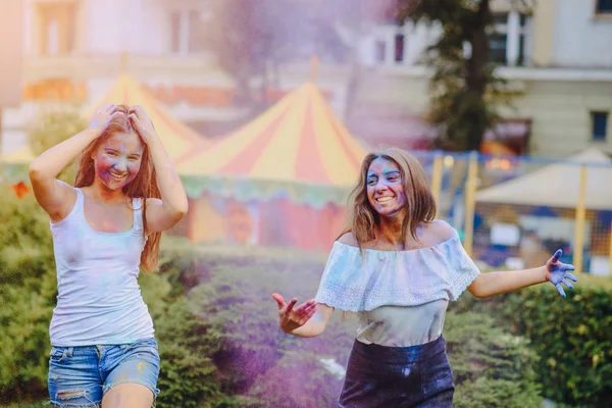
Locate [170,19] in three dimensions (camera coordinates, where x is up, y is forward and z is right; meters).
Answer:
(4.42, 20.42, -3.25)

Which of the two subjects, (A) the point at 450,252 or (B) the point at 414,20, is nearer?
(A) the point at 450,252

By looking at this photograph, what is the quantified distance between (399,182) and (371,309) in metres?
0.47

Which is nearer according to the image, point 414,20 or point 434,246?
point 434,246

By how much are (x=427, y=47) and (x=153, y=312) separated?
1481 centimetres

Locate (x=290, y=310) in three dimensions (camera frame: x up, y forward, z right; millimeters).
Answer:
(-344, 2746, -51)

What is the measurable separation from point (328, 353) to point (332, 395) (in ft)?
0.79

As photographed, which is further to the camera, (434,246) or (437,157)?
(437,157)

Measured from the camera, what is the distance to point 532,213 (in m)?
13.3

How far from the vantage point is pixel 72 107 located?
224 inches

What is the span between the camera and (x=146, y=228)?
3021 mm

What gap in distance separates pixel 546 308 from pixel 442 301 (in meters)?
3.67

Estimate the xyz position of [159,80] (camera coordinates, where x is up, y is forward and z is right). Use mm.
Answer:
(3296, 22609, -3892)

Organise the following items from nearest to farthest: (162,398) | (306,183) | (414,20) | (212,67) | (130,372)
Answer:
(130,372), (162,398), (306,183), (414,20), (212,67)

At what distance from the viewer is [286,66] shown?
1697cm

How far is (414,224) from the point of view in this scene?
3072 mm

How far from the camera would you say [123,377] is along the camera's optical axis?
9.04 feet

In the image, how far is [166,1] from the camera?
1939 cm

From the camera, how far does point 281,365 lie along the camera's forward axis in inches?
179

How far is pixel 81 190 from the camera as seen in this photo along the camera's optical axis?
3.00 metres

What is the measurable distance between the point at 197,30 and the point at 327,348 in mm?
16703

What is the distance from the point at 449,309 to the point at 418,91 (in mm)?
16379

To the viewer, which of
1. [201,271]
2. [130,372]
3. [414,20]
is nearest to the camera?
[130,372]
